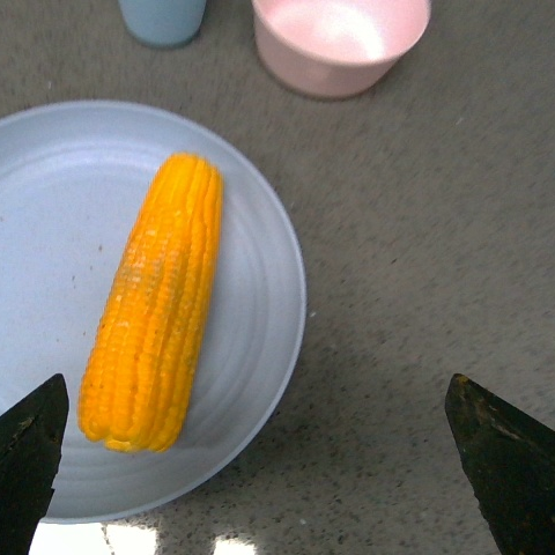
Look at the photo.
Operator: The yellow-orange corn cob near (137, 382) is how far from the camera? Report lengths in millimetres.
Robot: roughly 194 millimetres
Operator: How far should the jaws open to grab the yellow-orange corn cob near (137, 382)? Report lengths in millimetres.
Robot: roughly 46 millimetres
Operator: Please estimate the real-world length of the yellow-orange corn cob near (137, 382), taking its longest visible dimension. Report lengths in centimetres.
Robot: roughly 15.1 centimetres
